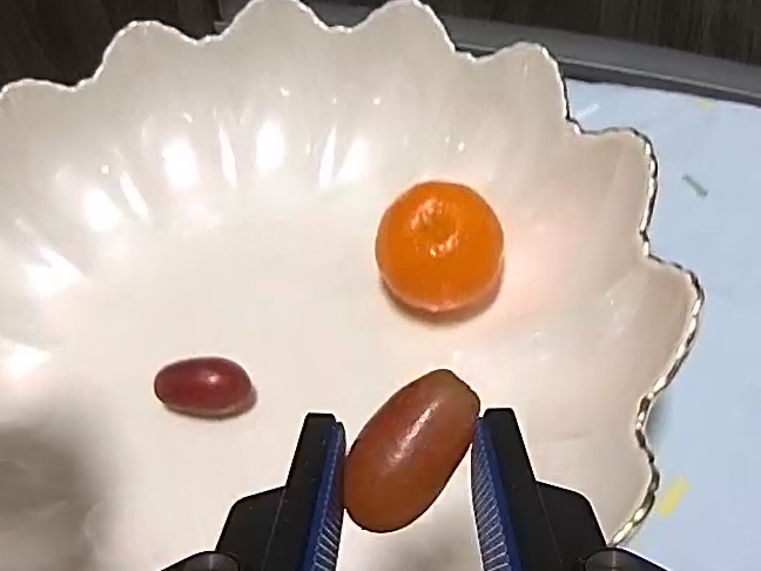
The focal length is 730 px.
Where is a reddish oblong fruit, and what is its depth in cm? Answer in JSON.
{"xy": [408, 467], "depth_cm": 11.1}
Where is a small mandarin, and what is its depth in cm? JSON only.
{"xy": [437, 244], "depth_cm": 24.2}
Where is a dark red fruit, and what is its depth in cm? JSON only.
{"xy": [202, 384], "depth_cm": 22.8}
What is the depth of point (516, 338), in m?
0.248
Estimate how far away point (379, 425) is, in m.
0.117
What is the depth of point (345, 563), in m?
0.198
